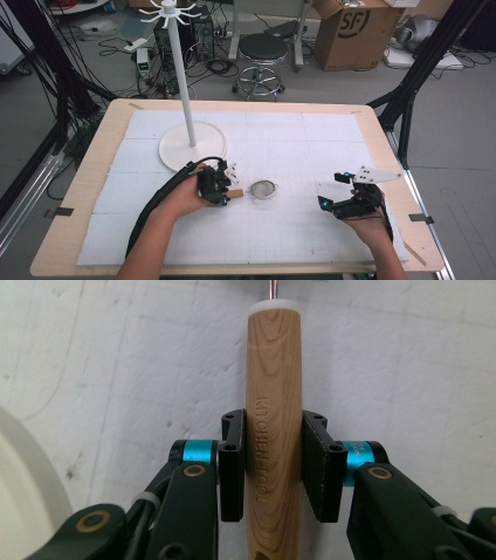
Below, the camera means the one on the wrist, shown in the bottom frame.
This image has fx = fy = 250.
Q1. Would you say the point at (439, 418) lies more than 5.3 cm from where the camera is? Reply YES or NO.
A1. YES

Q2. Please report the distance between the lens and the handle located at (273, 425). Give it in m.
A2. ~0.082 m

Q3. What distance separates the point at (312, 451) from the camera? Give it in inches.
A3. ~3.0 in

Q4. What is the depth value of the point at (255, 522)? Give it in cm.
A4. ~8.5 cm

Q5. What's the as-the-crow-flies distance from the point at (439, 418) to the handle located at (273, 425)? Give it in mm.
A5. ~77 mm

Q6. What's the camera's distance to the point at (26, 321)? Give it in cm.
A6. ~12.3 cm

